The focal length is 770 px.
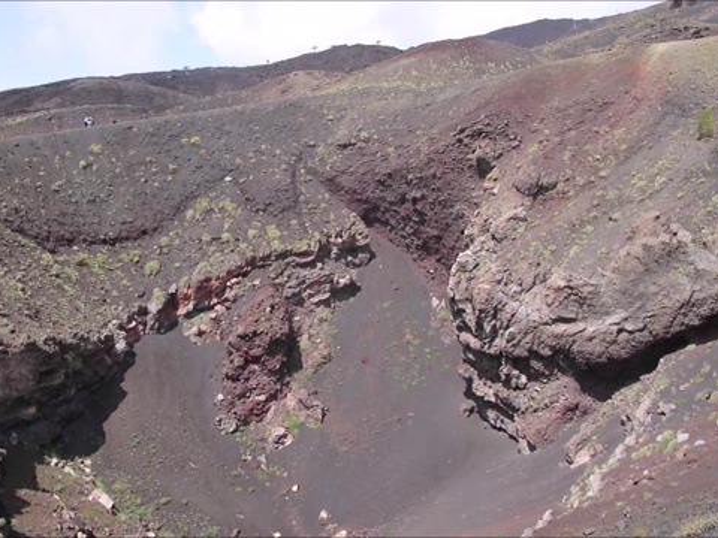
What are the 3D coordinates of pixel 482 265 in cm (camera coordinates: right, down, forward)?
(463, -14, 2858)

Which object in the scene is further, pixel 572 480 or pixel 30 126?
pixel 30 126

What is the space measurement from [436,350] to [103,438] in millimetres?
13078

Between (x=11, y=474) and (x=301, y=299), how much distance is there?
12.9 metres

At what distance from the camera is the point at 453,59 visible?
150ft

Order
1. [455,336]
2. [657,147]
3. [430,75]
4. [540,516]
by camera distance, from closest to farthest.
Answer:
[540,516], [657,147], [455,336], [430,75]

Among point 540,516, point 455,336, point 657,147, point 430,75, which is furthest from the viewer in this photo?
point 430,75

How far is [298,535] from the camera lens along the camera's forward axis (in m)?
26.4

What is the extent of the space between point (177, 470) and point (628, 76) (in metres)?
22.6

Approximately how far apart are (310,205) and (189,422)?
11.3 metres

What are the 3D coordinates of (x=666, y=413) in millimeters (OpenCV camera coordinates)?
(8038, 3777, 19685)

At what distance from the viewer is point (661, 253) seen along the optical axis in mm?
21758

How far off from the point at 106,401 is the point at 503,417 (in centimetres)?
1477

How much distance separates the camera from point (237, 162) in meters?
36.5

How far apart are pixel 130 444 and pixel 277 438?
206 inches

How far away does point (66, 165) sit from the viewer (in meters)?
35.6

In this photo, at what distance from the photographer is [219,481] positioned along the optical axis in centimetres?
2778

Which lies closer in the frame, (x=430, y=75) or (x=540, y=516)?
(x=540, y=516)

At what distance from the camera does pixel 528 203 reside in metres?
28.9

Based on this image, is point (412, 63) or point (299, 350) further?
point (412, 63)

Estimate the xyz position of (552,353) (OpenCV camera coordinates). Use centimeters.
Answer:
(629, 274, 2464)

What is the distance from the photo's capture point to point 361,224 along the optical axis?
35.0 meters

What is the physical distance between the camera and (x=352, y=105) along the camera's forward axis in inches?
1555
